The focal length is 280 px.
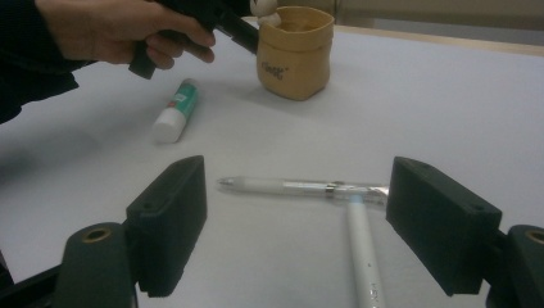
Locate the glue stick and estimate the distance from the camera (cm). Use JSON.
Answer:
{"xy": [176, 116], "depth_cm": 27.4}

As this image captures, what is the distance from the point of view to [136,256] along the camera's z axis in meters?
0.065

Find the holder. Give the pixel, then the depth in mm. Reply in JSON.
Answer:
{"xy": [295, 54], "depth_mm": 280}

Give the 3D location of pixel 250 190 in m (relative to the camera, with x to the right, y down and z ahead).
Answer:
(-0.016, 0.028, 0.216)

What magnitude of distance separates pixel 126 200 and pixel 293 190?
133 mm

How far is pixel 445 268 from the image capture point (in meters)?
0.072

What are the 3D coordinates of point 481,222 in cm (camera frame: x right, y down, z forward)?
(4.8, 1.6, 6.4)

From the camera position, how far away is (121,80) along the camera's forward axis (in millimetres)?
418

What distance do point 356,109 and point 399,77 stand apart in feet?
0.297

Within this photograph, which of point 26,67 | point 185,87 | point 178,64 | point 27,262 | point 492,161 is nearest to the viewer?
point 27,262

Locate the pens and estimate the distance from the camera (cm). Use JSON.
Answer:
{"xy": [302, 186], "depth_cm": 21.1}

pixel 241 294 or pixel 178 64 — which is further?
pixel 178 64

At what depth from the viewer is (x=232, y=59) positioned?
0.432 meters

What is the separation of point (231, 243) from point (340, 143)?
0.425 feet

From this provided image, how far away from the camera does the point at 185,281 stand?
16.5cm

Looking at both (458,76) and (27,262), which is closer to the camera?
(27,262)

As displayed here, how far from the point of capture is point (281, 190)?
0.694ft

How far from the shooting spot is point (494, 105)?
0.266 m

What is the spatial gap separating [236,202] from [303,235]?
0.057m

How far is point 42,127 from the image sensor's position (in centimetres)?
32.9
